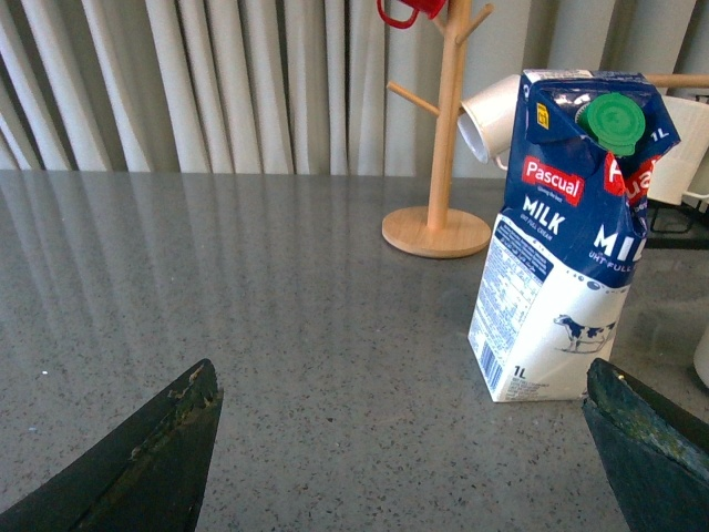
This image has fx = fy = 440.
Identify whether the wooden mug tree located at (437, 232) is left or right of the gripper in the image.

Compared with the jaws, the wooden mug tree located at (437, 232) is off to the right.

how far is the wooden mug tree located at (437, 232) in front of gripper along the direction its pointing
Measure in cm. No need to be exact.

The remaining forward travel before the fingers are even with the wooden mug tree located at (437, 232) is 39 cm.

